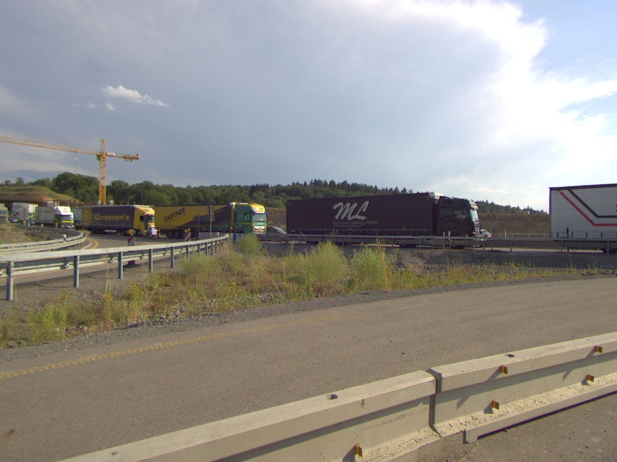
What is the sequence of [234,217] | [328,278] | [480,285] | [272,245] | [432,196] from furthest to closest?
[234,217] → [272,245] → [432,196] → [328,278] → [480,285]

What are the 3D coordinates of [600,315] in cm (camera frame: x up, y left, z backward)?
(-141, -508, -706)

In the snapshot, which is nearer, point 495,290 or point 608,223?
point 495,290

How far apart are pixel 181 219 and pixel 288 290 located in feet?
127

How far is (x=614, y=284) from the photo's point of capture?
10587mm

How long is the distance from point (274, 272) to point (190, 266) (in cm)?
446

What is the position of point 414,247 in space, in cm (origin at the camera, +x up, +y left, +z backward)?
(-104, -686, -2568)

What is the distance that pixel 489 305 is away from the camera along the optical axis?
7.52 meters

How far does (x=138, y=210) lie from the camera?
1978 inches

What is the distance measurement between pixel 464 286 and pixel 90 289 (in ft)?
31.4

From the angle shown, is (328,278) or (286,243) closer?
(328,278)

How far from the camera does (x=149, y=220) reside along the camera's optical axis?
1980 inches

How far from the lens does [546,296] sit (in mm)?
8632

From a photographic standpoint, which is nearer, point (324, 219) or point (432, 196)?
point (432, 196)

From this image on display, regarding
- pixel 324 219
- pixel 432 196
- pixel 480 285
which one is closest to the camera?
pixel 480 285

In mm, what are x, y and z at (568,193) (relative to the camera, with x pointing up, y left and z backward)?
(2219, -16063, -25103)

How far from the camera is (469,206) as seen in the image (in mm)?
28487

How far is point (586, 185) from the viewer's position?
2459 cm

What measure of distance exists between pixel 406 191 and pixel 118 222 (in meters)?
40.3

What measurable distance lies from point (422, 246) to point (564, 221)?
8.61 m

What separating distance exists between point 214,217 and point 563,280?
35897 millimetres

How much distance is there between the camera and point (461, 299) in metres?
8.08

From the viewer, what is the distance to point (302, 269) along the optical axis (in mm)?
12818
